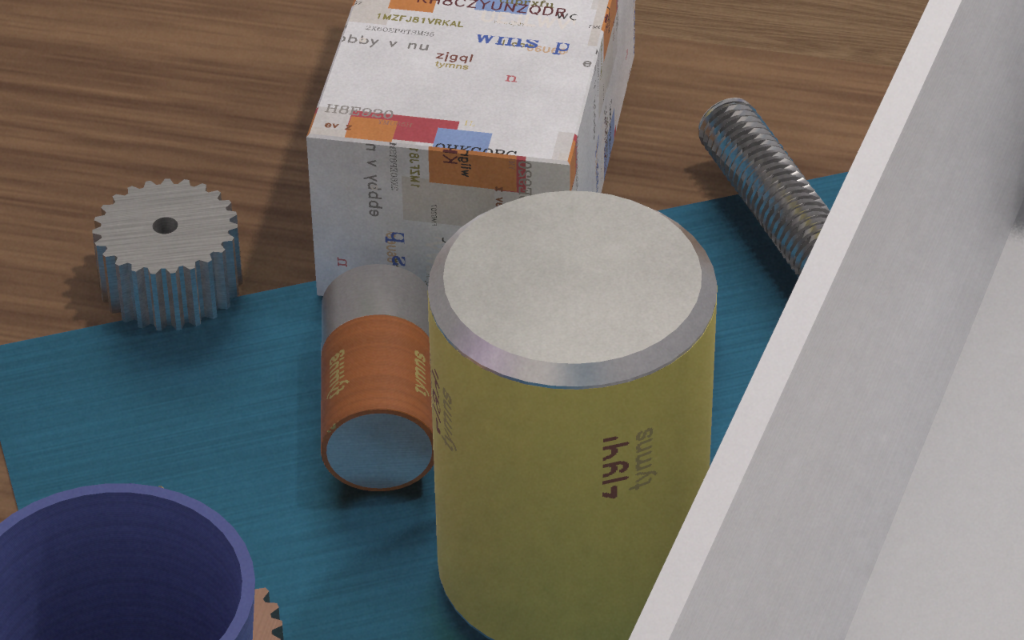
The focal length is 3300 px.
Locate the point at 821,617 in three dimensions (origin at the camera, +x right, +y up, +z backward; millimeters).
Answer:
(79, -76, -847)

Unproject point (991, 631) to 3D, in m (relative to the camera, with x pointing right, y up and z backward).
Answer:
(0.130, -0.084, -0.895)

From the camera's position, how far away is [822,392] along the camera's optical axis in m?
0.77

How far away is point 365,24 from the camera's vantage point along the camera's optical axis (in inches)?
39.19

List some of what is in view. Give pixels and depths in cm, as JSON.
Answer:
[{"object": "battery", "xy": [376, 378], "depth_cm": 92.6}, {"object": "box", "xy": [458, 119], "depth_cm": 96.2}]

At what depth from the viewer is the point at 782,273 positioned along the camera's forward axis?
1006 mm

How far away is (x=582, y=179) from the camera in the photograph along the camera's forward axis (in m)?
0.98

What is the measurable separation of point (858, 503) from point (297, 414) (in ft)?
0.61

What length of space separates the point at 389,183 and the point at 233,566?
0.21m

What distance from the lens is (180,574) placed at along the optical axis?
31.42 inches

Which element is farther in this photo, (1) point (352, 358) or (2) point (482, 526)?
(1) point (352, 358)

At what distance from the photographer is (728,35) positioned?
227.1cm

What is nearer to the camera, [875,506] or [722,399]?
[875,506]

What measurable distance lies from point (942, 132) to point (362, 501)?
0.20m

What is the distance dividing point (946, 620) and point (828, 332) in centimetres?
16.5

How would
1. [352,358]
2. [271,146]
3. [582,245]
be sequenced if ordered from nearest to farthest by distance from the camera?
1. [582,245]
2. [352,358]
3. [271,146]

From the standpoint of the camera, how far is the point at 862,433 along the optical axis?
84.0 cm

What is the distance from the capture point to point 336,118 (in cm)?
96.3
